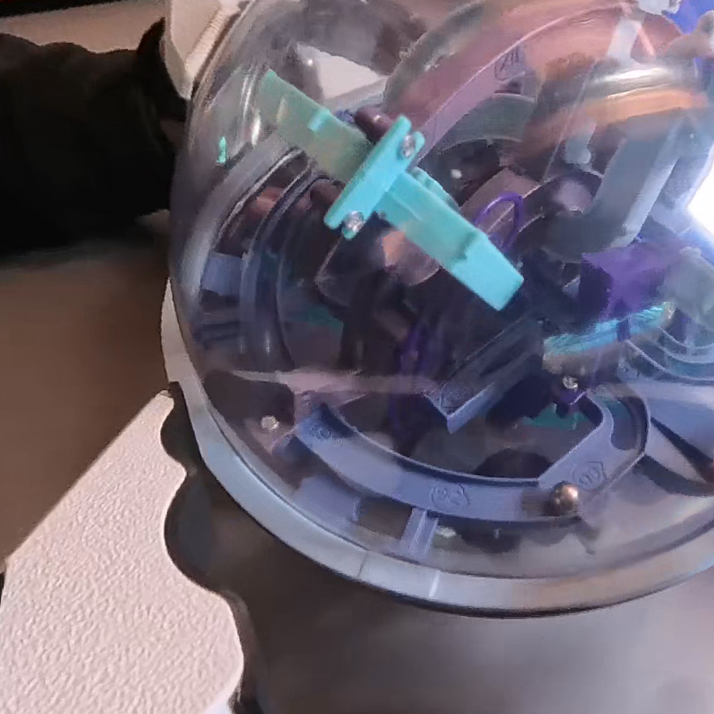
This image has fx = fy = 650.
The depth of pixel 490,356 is 11 cm.
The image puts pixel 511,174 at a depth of 11 cm.
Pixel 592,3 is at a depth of 11 cm.
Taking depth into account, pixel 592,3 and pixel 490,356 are 6 cm apart.
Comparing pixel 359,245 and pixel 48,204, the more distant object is pixel 48,204.
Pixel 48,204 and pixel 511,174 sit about 29 cm from each other.
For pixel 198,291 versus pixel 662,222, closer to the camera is pixel 662,222.
